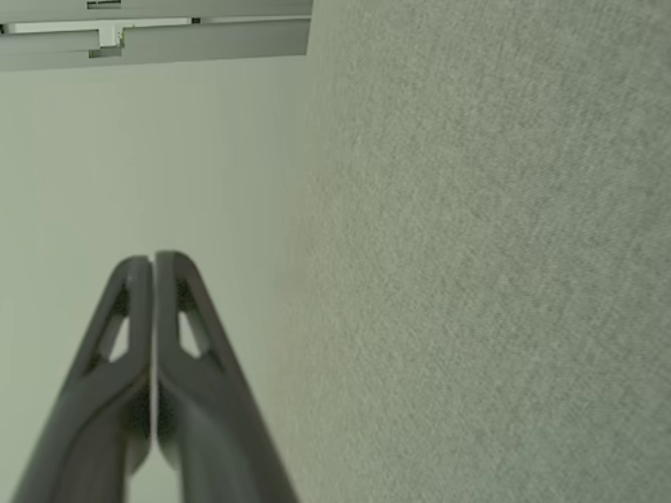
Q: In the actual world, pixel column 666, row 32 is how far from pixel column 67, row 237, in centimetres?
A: About 74 centimeters.
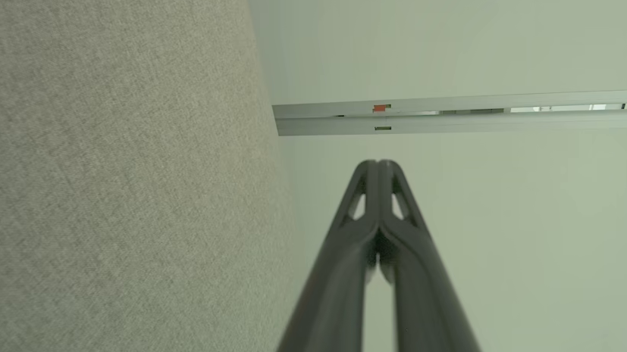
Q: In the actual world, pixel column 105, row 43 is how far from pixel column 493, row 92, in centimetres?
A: About 66 centimeters.
